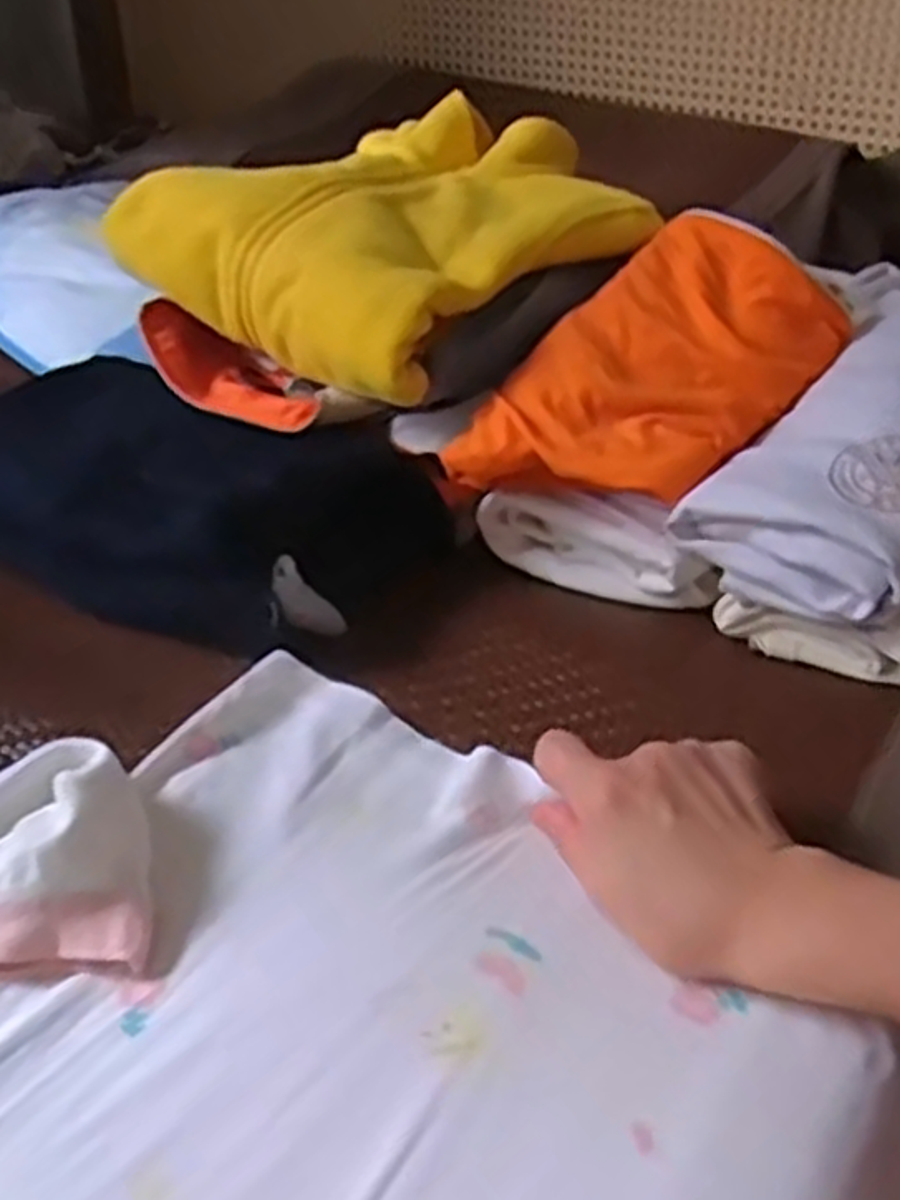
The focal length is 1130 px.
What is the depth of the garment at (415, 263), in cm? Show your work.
Endpoints: (182, 310), (636, 194)
Real size ≈ 28.8 cm
Apparent size = √((636 - 182)² + (310 - 194)²) = 469 px
Distance = focal length · real size / apparent size = 1130 · 28.8 / 469 = 69.4 cm
